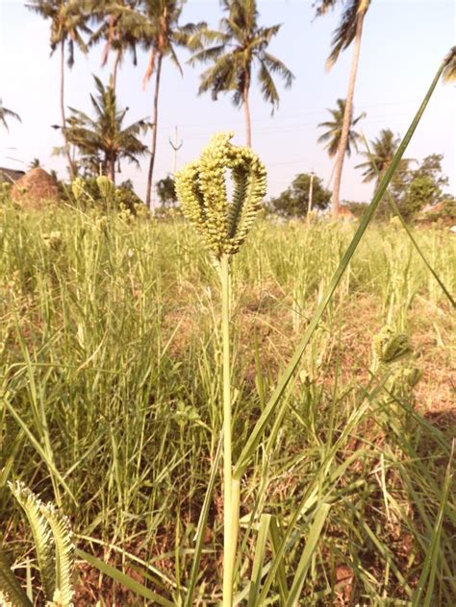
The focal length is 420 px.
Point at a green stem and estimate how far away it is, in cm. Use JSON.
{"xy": [226, 442], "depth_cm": 28.0}
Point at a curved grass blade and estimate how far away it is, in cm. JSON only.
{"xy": [331, 289], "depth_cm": 26.5}
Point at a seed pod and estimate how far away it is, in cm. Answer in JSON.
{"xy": [215, 197], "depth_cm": 29.5}
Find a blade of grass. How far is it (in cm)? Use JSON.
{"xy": [124, 579], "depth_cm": 29.5}
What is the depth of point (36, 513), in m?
0.202
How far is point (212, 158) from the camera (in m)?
0.293
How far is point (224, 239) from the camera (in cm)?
30.2
